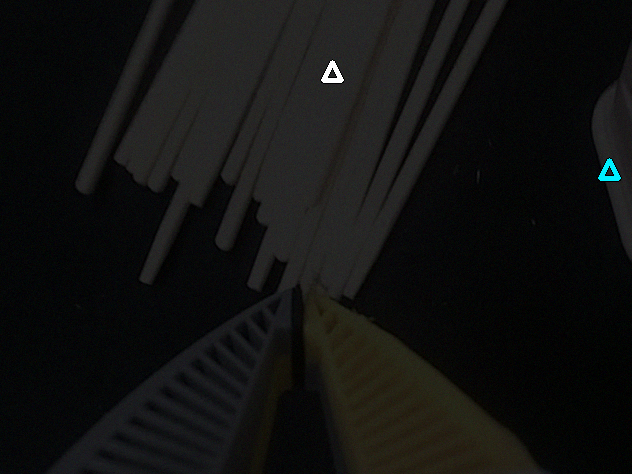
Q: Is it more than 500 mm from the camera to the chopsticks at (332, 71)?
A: No
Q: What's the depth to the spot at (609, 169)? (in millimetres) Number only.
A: 188
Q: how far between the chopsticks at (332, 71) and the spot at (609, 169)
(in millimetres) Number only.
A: 100
